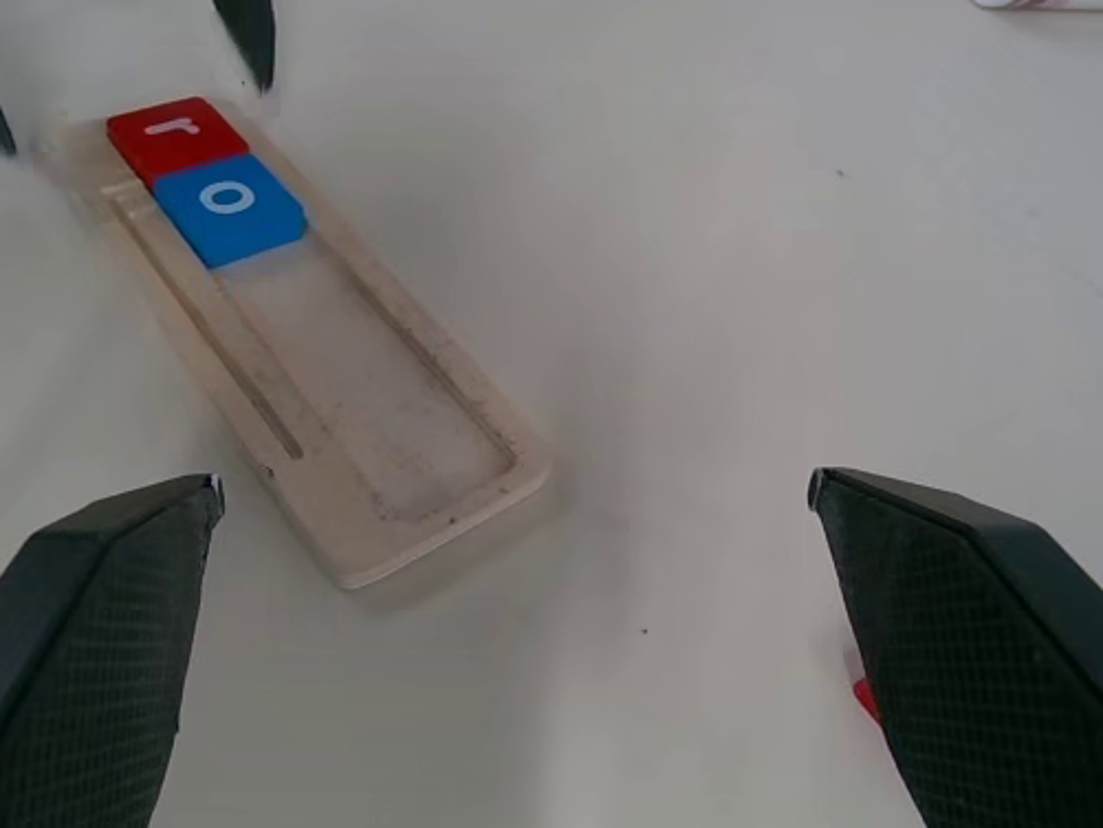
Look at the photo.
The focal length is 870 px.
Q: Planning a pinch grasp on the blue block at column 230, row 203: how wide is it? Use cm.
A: 3.2
